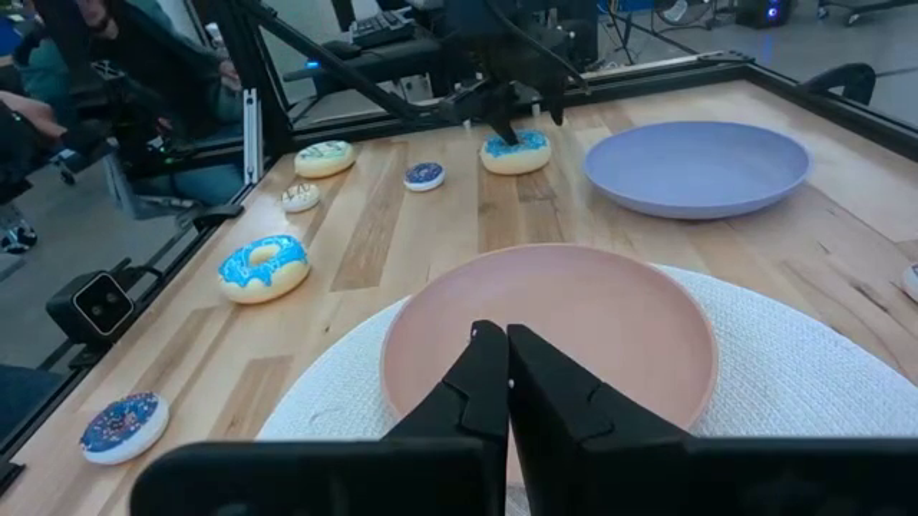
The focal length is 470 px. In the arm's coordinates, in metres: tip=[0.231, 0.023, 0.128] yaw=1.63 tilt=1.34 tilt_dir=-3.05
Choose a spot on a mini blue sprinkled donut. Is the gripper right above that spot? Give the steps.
Mini blue sprinkled donut: pixel (263, 271)
Going straight down, the gripper lands: below the picture
Offset right in the picture ≈ -0.196 m
Offset up in the picture ≈ 0.251 m
Picture right, in the arm's axes = (cos(yaw), sin(yaw)) = (cos(1.63), sin(1.63)) = (-0.059, 0.998)
Picture up, in the arm's axes = (-sin(yaw), cos(yaw)) = (-0.998, -0.059)
Move = offset right × picture right + offset up × picture up = -0.196 × (-0.059, 0.998) + 0.251 × (-0.998, -0.059) = (-0.239, -0.210) m
Target = tip + move = (0.231, 0.023) + (-0.239, -0.210) = (-0.008, -0.187) m
Distance to move = √((-0.239)² + (-0.210)²) = 0.318 m
Lined up (within 0.02 m)? 0.318 ≥ 0.02, so no
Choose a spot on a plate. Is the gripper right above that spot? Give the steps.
Plate: pixel (677, 169)
Going straight down, the gripper lands: below the picture
Offset right in the picture ≈ 0.202 m
Offset up in the picture ≈ 0.369 m
Picture right, in the arm's axes = (cos(yaw), sin(yaw)) = (cos(1.63), sin(1.63)) = (-0.059, 0.998)
Picture up, in the arm's axes = (-sin(yaw), cos(yaw)) = (-0.998, -0.059)
Move = offset right × picture right + offset up × picture up = 0.202 × (-0.059, 0.998) + 0.369 × (-0.998, -0.059) = (-0.380, 0.180) m
Target = tip + move = (0.231, 0.023) + (-0.380, 0.180) = (-0.149, 0.203) m
Distance to move = √((-0.380)² + 0.180²) = 0.420 m
Lined up (within 0.02 m)? 0.420 ≥ 0.02, so no
